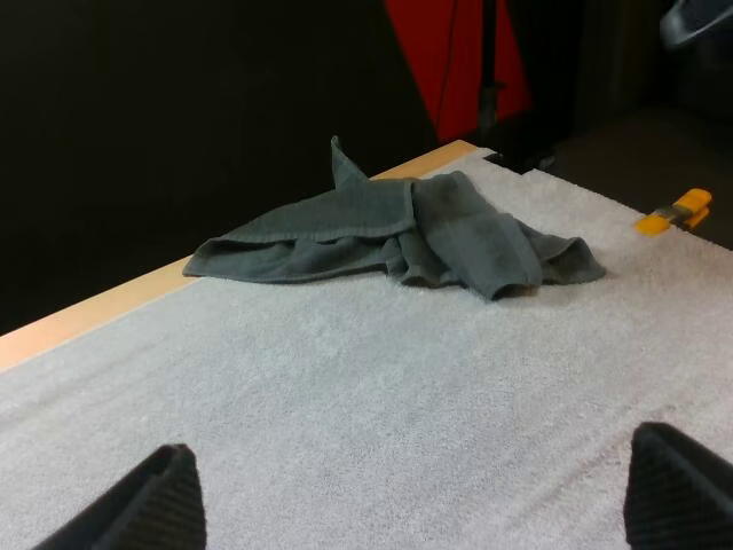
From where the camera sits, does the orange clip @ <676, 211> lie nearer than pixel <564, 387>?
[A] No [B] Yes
A
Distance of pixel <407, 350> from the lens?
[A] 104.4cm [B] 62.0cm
B
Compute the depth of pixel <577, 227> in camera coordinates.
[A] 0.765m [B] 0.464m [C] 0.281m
A
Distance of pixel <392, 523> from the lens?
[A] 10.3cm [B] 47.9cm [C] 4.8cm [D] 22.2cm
B
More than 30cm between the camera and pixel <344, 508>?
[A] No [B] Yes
B
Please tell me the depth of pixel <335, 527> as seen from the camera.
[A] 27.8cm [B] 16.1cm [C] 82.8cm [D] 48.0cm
D
